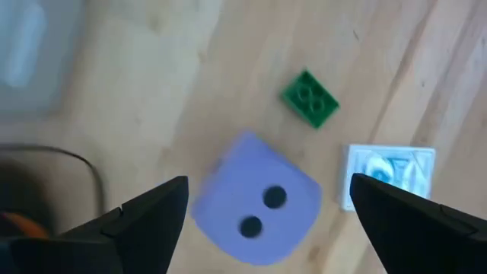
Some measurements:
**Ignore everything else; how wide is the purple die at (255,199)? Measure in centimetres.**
~8.3 centimetres.

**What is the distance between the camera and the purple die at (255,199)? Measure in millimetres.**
~173 millimetres.

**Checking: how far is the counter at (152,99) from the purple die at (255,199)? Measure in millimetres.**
~140 millimetres.

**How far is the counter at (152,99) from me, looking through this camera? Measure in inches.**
~9.3 inches.

